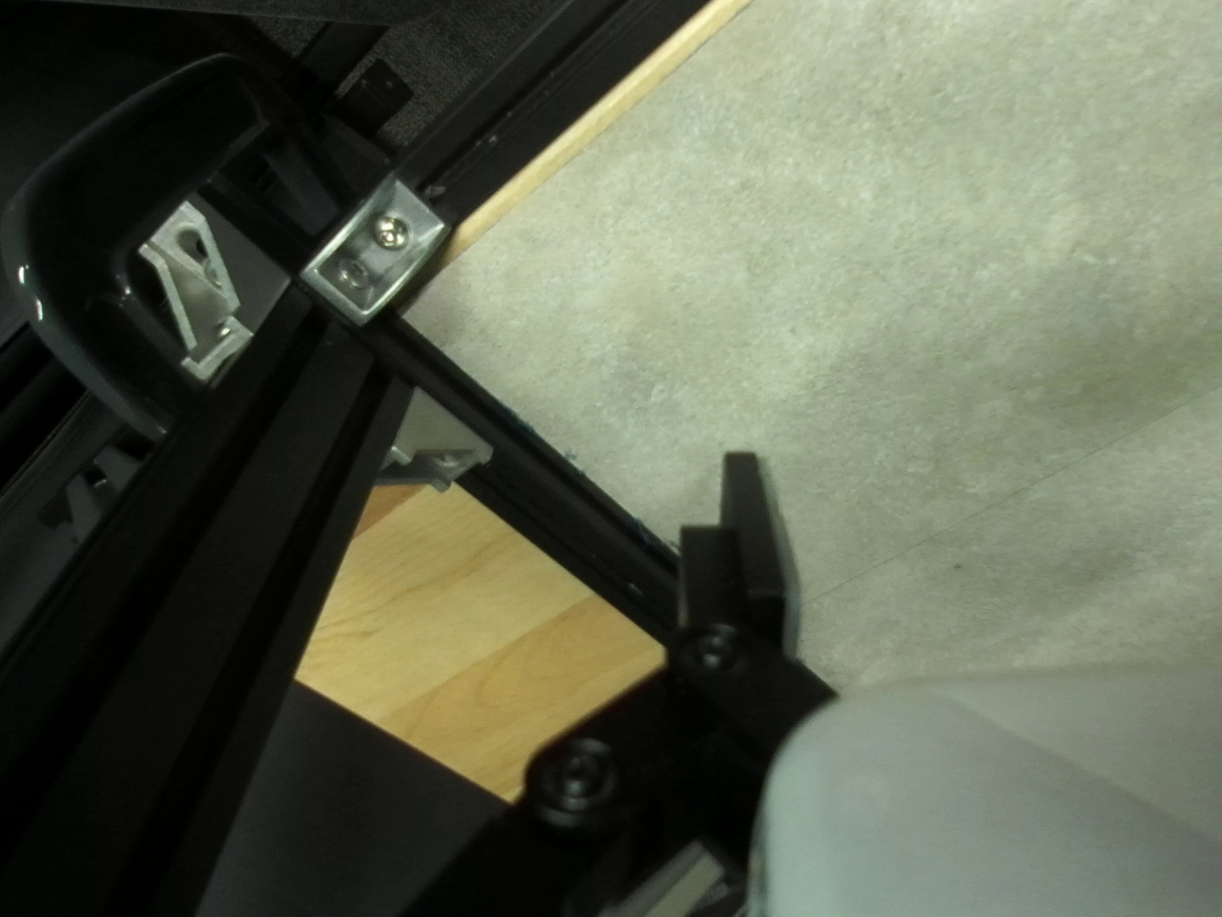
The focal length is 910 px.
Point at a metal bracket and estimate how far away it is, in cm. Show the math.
Pixel: (383, 246)
Edges: (330, 301), (423, 202)
Apparent size = sqrt((423 - 330)^2 + (301 - 202)^2) = 136 px
Actual size: about 3.4 cm
Depth = focal length * actual size / apparent size = 910 * 3.4 / 136 = 22.8 cm
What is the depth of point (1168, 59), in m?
0.21
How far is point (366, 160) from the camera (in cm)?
105.9
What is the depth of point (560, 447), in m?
0.28
